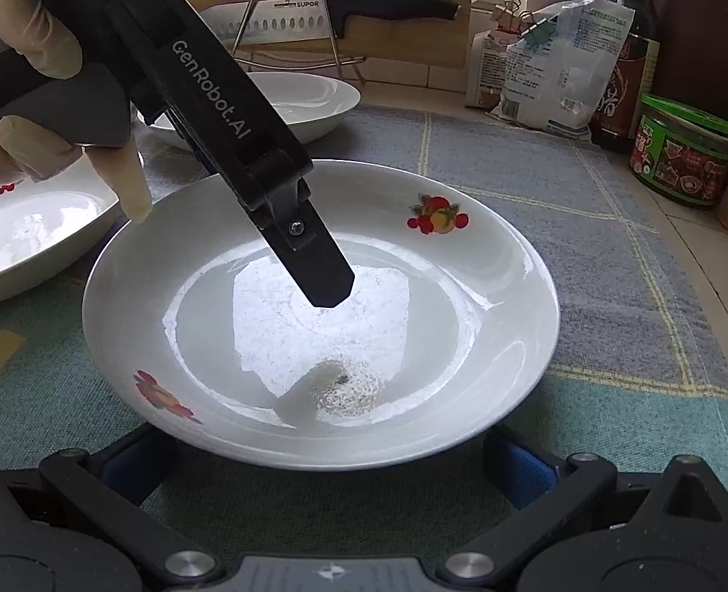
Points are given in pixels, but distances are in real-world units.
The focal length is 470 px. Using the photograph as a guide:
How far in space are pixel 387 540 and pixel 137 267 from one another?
5.71 inches

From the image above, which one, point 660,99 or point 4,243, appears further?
point 660,99

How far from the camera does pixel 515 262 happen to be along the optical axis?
0.196 metres

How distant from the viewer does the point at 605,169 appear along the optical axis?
1.231 ft

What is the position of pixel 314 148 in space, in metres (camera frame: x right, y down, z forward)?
(-0.037, -0.112, 0.347)

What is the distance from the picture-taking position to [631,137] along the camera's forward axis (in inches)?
16.40

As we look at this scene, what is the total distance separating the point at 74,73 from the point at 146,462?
0.129m

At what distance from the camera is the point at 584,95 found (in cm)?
39.5

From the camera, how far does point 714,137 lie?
0.303 metres

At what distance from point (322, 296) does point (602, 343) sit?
0.132 metres

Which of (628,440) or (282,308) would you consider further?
(282,308)

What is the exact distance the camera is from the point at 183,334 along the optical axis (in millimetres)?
178

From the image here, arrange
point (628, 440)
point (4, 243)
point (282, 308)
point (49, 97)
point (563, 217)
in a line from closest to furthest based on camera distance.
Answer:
1. point (49, 97)
2. point (628, 440)
3. point (282, 308)
4. point (4, 243)
5. point (563, 217)

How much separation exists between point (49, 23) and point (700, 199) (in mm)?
463

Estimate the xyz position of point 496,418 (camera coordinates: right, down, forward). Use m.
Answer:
(0.033, 0.030, 0.112)

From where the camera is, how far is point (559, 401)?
17.1cm

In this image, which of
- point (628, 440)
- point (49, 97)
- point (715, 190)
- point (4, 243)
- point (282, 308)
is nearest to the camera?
point (49, 97)

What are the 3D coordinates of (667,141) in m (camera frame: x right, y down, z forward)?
(0.263, -0.134, 0.333)

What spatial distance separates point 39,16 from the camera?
108 millimetres

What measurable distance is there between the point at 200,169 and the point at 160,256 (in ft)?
0.459

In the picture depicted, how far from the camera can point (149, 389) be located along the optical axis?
0.135m

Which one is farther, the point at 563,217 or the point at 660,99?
the point at 660,99

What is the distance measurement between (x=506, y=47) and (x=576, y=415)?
39.7 centimetres
